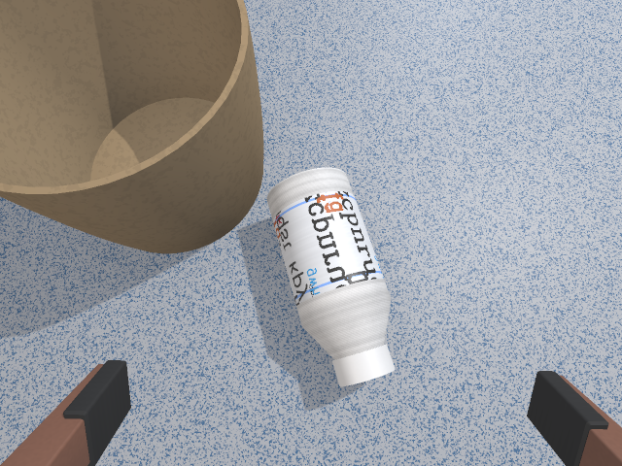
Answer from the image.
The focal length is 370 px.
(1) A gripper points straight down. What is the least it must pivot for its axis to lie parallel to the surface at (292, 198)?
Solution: Approximately 62°
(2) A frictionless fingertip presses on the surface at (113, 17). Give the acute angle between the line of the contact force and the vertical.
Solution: Approximately 87°
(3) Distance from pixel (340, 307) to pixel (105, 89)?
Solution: Approximately 0.209 meters
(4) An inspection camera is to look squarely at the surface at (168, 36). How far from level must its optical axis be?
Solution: Approximately 5°
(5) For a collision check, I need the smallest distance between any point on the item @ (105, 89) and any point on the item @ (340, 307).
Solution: Approximately 0.011 meters
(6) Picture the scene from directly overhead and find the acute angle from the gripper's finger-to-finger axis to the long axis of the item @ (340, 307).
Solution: Approximately 72°
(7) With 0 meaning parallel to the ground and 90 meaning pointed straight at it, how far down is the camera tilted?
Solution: Approximately 72°
